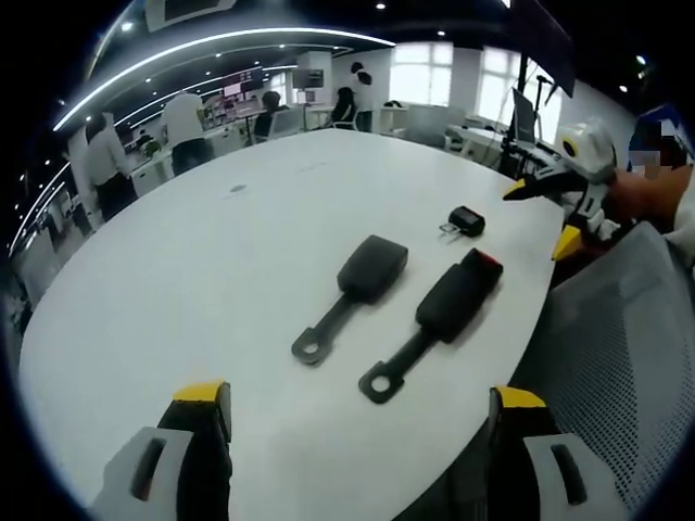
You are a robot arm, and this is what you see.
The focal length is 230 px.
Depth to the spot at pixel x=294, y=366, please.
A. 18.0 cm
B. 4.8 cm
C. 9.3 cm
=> A
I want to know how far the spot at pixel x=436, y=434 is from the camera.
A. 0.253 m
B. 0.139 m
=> B
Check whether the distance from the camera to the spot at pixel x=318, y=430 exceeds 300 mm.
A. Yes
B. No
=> B
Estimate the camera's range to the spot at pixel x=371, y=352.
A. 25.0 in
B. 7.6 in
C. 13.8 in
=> B
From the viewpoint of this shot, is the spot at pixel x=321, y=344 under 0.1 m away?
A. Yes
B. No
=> B
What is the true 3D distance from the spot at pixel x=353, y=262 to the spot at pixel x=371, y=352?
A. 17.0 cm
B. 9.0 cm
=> B
